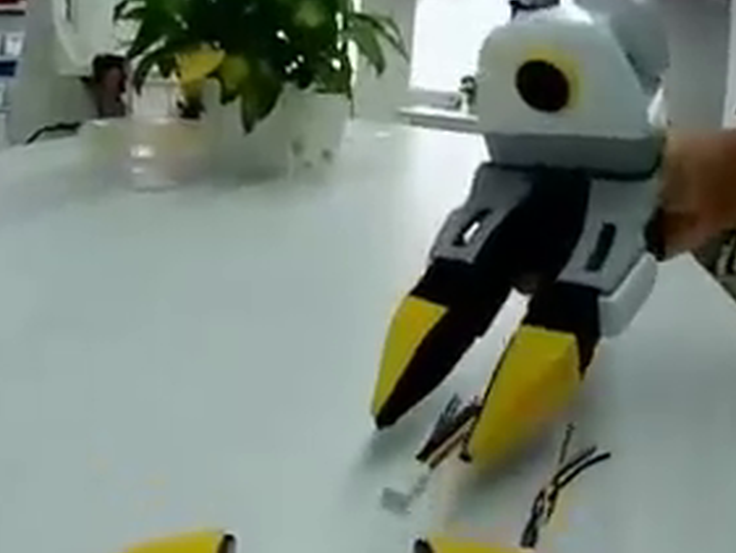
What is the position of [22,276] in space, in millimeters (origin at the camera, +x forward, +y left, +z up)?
(323, 234, 0)

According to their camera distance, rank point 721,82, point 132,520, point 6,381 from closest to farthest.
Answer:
1. point 132,520
2. point 6,381
3. point 721,82

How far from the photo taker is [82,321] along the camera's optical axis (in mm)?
274

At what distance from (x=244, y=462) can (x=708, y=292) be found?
429 millimetres

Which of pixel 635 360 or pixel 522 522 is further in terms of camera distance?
pixel 635 360

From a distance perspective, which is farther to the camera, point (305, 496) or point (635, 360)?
point (635, 360)

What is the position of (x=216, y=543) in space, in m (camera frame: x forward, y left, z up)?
(0.097, 0.029, -0.053)

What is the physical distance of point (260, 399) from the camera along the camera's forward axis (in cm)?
22.4

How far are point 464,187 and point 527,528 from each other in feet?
2.11

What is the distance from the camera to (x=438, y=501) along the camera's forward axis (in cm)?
17.5

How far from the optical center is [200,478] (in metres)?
0.17

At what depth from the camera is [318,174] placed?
2.474ft

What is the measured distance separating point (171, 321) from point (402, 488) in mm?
165

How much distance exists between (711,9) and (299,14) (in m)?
5.49

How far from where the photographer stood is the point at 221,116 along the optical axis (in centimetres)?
64.6

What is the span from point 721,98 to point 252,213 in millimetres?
5443

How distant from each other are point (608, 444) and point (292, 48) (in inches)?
22.66

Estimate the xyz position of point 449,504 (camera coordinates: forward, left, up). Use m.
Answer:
(0.174, -0.028, -0.076)

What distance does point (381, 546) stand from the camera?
153mm

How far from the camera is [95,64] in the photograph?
113.8cm

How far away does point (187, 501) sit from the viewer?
0.528ft

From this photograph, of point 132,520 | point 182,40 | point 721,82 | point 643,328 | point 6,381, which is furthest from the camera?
point 721,82

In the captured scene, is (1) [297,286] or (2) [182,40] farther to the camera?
(2) [182,40]
